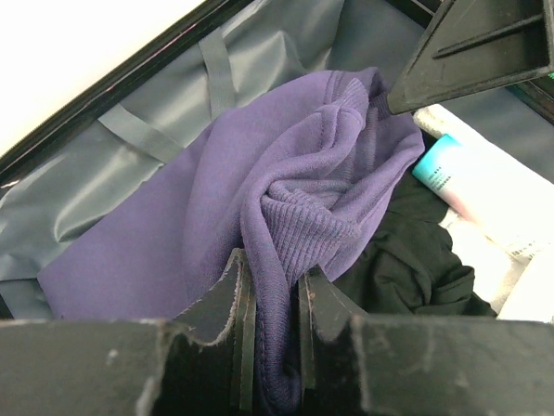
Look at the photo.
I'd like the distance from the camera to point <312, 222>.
I'd estimate 120 mm.

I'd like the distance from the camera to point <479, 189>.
I'd estimate 279 mm.

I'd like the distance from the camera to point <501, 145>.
I'd estimate 297 mm.

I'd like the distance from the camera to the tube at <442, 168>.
I'd estimate 291 mm.

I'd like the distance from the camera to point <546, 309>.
I'd estimate 244 mm.

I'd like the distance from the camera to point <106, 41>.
I'd estimate 318 mm.

